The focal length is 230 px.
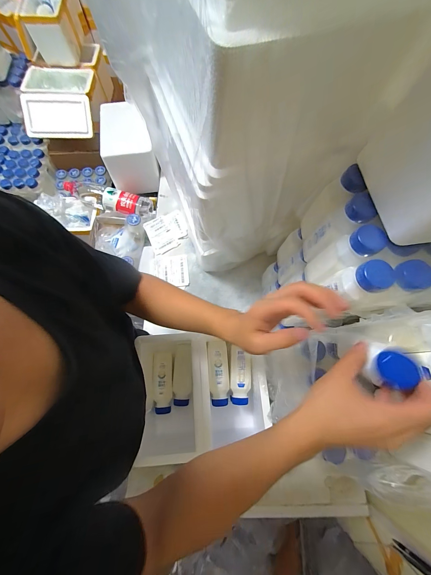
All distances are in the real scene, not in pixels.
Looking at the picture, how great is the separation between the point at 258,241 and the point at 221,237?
0.123 metres

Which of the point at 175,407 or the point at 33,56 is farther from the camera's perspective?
the point at 33,56

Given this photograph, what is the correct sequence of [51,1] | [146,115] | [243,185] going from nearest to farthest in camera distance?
1. [243,185]
2. [146,115]
3. [51,1]

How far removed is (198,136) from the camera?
29.4 centimetres

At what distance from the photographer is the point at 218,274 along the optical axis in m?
0.752

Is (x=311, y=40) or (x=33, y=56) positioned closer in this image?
(x=311, y=40)

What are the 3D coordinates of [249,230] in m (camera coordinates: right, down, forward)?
(0.077, -0.128, 0.514)

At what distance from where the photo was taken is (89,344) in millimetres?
259

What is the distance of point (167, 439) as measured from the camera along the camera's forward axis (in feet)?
1.897

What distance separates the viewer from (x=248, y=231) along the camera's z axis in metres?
0.519

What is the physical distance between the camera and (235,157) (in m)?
0.283

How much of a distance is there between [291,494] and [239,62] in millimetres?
810

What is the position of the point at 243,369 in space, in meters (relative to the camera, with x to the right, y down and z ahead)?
(0.069, 0.201, 0.558)

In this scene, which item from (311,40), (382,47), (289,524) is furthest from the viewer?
(289,524)

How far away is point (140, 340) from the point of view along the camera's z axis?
52.8cm

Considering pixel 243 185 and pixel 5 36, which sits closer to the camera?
pixel 243 185

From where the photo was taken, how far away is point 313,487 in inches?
22.42

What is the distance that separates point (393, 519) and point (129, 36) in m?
1.200

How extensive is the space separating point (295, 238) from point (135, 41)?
459 millimetres

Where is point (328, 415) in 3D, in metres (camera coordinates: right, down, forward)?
(0.122, 0.138, 0.246)

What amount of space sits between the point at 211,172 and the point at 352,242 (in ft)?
0.695

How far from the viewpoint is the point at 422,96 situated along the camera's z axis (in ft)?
0.768

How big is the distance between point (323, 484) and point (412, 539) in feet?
0.671
